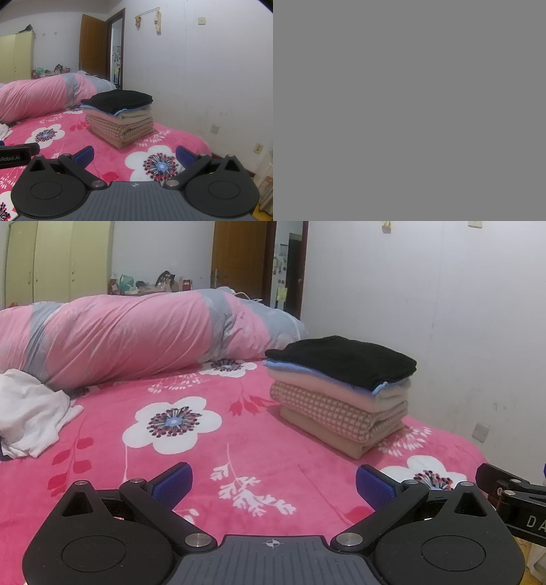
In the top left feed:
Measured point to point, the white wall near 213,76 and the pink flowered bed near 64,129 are one hundred twenty-five centimetres apart.
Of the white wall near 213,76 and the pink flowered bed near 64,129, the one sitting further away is the white wall.
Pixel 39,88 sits sixty-eight centimetres from the camera.
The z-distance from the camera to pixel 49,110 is eighty centimetres.
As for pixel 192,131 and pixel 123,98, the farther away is pixel 192,131.
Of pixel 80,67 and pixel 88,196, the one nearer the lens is pixel 88,196.
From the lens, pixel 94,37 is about two hundred sixteen centimetres away.
